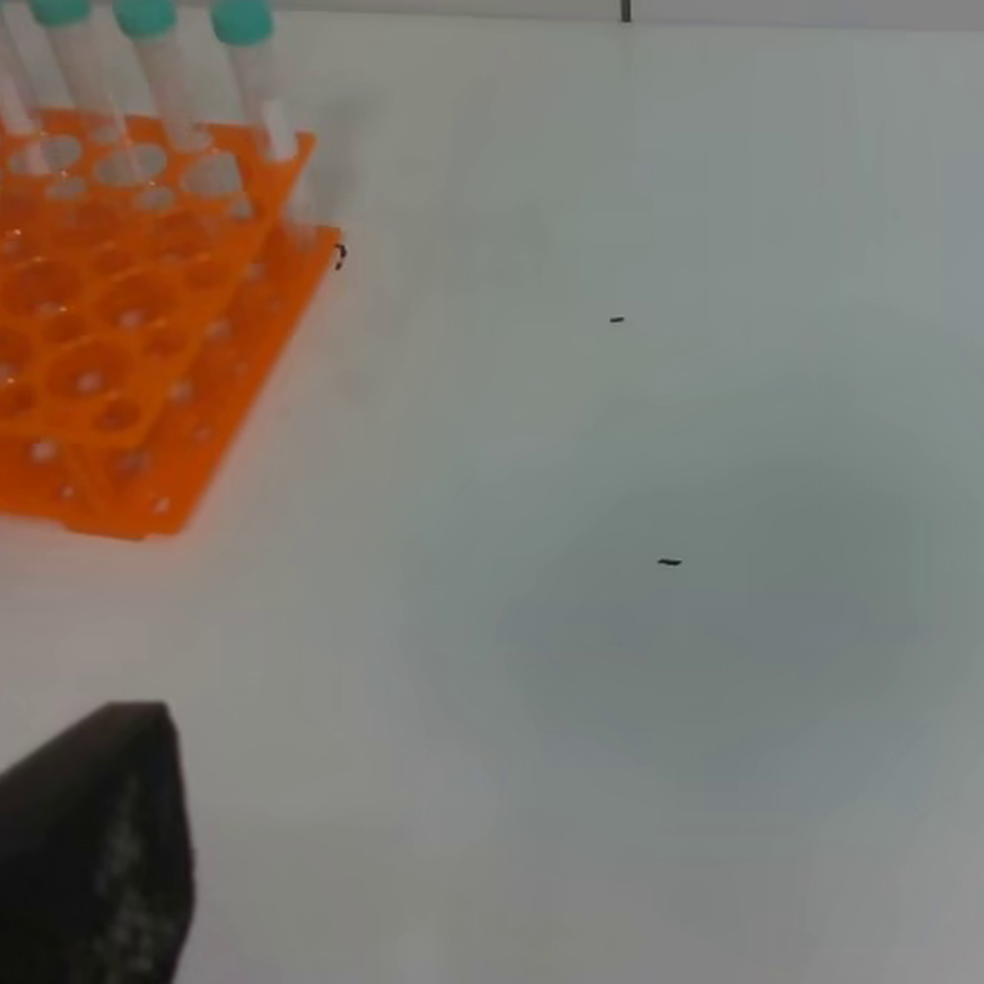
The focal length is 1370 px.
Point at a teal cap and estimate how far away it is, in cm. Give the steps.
Position in the image: (239, 14)
Endpoints: (212, 18), (271, 18)
Apparent size = 271 - 212 = 59 px
Physical size ~ 2.0 cm
Distance from the camera = focal length * physical size / apparent size = 1370 * 2.0 / 59 = 46.4 cm
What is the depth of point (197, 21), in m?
0.703
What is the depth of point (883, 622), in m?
0.455
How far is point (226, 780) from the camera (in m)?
0.420
